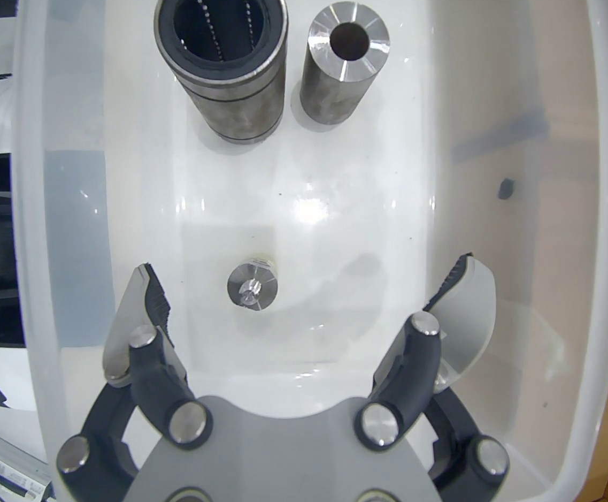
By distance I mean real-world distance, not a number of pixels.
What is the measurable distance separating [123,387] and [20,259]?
1.91 inches

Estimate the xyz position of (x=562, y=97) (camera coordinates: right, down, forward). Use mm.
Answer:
(101, -59, 91)

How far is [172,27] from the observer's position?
0.291ft

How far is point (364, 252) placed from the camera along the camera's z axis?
0.177 m

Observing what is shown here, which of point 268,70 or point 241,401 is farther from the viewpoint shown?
point 241,401

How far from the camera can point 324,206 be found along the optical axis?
171 millimetres

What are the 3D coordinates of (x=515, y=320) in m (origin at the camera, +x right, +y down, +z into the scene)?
(0.100, 0.033, 0.119)

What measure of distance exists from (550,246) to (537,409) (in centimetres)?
7.1

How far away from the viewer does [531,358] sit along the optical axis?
110 mm

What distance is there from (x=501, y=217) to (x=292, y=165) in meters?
0.121

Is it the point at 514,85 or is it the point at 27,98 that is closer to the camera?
the point at 27,98

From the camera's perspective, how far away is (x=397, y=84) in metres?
0.166

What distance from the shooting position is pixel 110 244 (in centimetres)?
15.8

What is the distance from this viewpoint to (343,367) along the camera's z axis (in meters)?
0.186

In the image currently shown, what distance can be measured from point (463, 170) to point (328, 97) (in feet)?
0.300

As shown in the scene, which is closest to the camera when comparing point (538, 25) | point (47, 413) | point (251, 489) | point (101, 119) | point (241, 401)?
point (251, 489)

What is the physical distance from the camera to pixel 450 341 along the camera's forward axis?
0.084 meters
